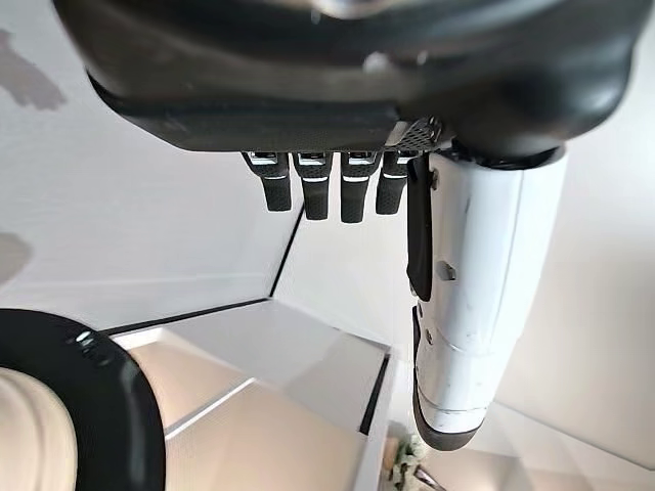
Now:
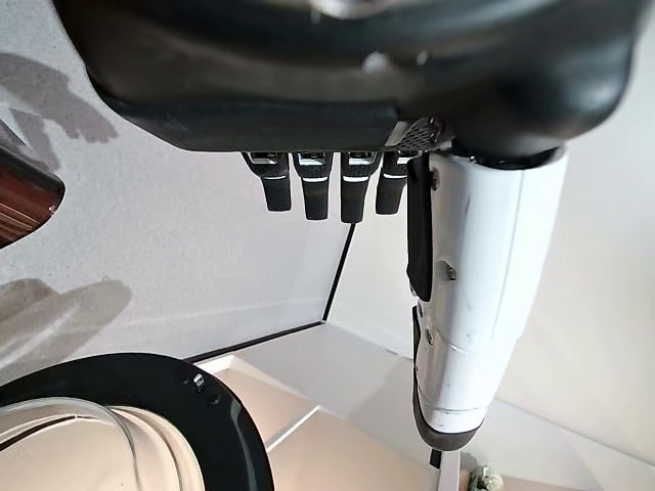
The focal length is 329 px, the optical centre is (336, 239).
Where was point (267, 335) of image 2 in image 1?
[204, 309]
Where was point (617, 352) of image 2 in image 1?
[539, 330]
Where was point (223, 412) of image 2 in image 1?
[113, 376]
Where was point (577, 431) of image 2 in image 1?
[500, 402]
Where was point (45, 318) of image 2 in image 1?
out of view
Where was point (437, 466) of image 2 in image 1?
[366, 434]
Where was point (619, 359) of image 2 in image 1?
[540, 337]
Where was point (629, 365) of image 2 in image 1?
[549, 343]
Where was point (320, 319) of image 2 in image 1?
[266, 296]
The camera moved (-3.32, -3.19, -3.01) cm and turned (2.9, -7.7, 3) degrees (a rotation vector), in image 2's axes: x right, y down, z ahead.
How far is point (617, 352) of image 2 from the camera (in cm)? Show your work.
Same point in image 1: (539, 330)
Lens distortion: small
With the camera's turn undone = (539, 330) rotated by (-2.9, 7.7, -3) degrees = (616, 345)
Parallax in y = 345 - 352 = -7 px, too small to triangulate
Depth: about 116.0 cm
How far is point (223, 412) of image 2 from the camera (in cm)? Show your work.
Same point in image 1: (113, 376)
Lens distortion: small
With the camera's turn undone = (113, 376) rotated by (-2.9, 7.7, -3) degrees = (176, 395)
Parallax in x = 176 - 223 = -47 px
Pixels from centre = 176 - 336 = -160 px
Depth = (focal length * move right - pixels from centre * move ahead) / parallax = (329 * (-3.32) - (-160) * (-3.01)) / (-47) = (-1092.28 - 481.6) / (-47) = -1573.88 / (-47) = 33.5 cm
